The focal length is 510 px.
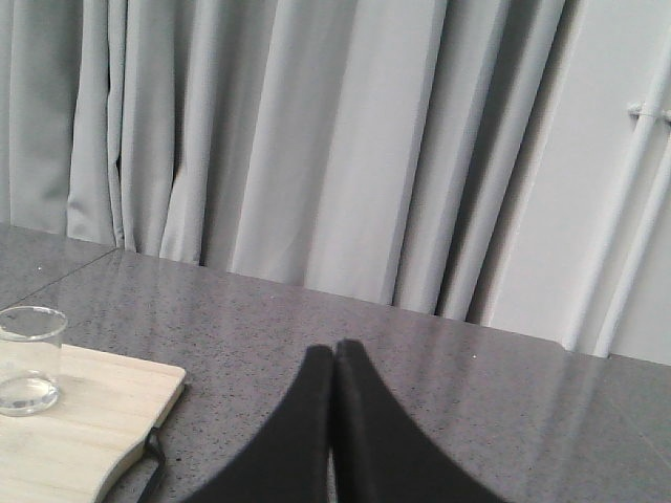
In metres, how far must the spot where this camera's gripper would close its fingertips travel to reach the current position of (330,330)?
0.52

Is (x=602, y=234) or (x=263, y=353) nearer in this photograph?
(x=263, y=353)

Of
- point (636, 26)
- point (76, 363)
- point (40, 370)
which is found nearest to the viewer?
point (40, 370)

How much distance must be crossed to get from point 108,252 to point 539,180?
2.023 feet

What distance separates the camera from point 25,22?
2.235 ft

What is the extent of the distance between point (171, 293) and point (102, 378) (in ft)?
0.78

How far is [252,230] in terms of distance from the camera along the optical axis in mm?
748

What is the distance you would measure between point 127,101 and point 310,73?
0.25 metres

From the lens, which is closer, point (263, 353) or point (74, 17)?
point (263, 353)

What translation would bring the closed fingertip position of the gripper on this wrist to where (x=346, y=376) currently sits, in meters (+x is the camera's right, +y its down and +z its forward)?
(0.001, -0.006, -0.021)

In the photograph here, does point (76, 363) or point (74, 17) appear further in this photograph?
point (74, 17)

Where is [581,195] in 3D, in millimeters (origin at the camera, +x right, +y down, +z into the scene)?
(336, -62, 719)

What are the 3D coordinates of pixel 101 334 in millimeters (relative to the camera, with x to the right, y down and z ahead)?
(-235, 93, 510)

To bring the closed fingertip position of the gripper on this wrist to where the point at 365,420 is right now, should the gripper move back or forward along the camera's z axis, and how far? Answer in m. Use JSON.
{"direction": "back", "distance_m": 0.035}

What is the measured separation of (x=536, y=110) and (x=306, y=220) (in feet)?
1.18

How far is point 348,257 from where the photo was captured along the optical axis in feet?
2.50

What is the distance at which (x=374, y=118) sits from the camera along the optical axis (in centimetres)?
71.8

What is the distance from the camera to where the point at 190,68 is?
71.1cm

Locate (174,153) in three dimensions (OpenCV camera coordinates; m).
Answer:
(-0.242, -0.127, 0.755)

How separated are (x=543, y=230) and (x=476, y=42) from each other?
275 millimetres

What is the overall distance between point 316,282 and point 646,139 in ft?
1.61

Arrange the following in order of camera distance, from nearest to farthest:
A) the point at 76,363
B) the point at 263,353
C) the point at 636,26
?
the point at 76,363, the point at 263,353, the point at 636,26

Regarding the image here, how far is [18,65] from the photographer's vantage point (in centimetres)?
69.5

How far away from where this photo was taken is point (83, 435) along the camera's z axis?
1.125ft

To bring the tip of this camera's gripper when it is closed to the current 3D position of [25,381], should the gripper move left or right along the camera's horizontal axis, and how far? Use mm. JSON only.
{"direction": "left", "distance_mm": 212}

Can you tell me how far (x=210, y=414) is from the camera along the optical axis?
42.1 cm

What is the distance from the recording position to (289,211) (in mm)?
750
